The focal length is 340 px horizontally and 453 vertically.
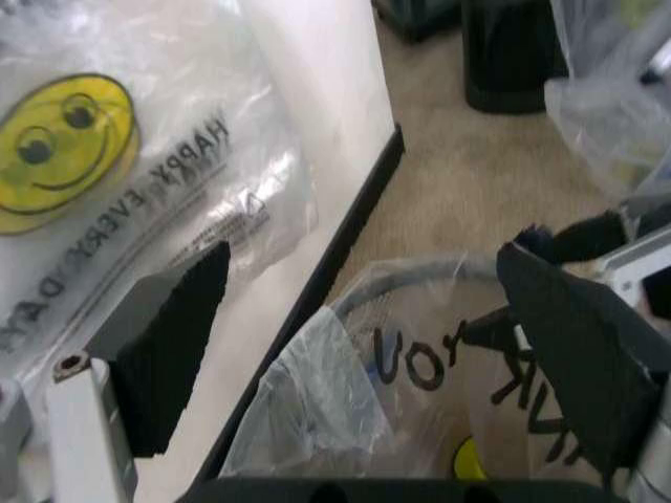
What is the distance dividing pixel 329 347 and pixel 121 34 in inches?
9.21

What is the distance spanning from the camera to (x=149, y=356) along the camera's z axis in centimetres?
7.9

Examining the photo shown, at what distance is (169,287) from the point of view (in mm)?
92

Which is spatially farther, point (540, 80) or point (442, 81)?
point (442, 81)

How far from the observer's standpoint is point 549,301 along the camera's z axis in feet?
0.30

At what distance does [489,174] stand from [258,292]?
0.45m

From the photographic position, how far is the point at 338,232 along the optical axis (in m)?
0.61

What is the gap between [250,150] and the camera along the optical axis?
12.69 inches

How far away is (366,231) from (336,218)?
80mm

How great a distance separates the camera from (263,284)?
488 millimetres

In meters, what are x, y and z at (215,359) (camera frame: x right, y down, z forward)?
(-0.151, 0.102, 0.441)

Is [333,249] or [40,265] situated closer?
[40,265]

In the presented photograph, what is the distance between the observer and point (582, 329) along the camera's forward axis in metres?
0.08

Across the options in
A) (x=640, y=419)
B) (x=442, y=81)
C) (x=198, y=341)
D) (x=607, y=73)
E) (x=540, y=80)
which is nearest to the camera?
(x=640, y=419)

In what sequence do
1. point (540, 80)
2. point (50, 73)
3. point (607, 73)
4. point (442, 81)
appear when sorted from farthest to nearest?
point (442, 81), point (540, 80), point (607, 73), point (50, 73)

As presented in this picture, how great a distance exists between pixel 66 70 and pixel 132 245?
113 millimetres

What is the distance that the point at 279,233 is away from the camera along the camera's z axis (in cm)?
35.8

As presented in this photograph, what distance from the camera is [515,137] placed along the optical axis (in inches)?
25.85

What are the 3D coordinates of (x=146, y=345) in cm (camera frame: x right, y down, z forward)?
(-4.3, 1.6, 7.8)

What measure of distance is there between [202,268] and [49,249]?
24.0 cm

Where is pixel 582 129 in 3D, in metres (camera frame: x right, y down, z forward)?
(0.377, -0.142, 0.508)

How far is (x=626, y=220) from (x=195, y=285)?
252 millimetres

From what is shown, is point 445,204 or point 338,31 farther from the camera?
point 445,204
